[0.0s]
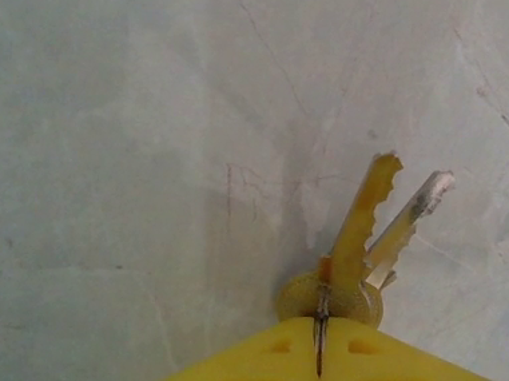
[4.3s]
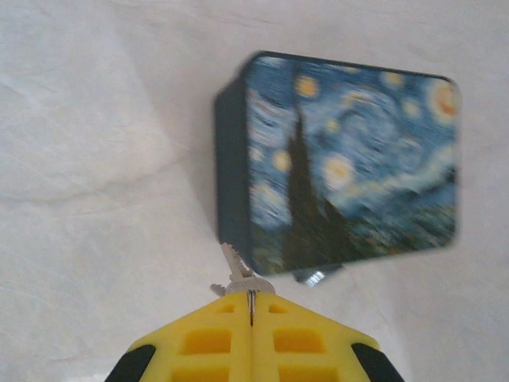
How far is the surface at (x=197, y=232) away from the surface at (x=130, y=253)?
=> Roughly 4.9 centimeters in a straight line.
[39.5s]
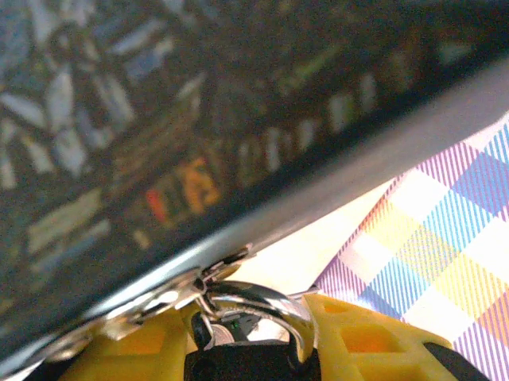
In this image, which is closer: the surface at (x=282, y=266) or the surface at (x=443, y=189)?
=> The surface at (x=282, y=266) is closer to the camera.
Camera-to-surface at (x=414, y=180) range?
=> About 66.2 centimeters from the camera.
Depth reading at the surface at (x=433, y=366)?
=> It's 5.5 centimeters away.
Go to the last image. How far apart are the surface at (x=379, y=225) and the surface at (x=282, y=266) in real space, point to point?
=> Approximately 29.2 centimeters.
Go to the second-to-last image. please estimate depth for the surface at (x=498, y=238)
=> Close to 37.9 centimeters.
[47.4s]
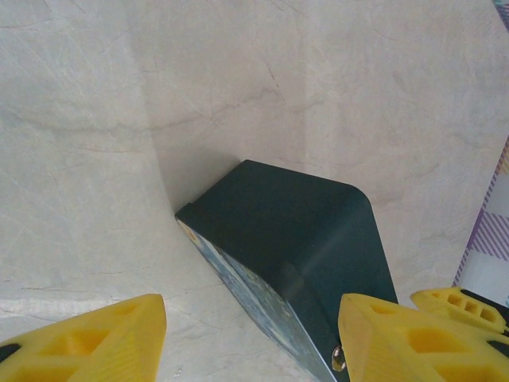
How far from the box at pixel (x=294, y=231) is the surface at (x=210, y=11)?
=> About 16.9 centimeters apart.
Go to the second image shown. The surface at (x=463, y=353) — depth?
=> I'd say 35.9 centimeters.
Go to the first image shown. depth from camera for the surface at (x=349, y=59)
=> Depth: 8.7 centimeters.
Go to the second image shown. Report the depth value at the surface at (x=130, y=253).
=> About 22.0 centimeters from the camera.
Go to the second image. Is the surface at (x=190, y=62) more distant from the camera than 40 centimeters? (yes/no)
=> no
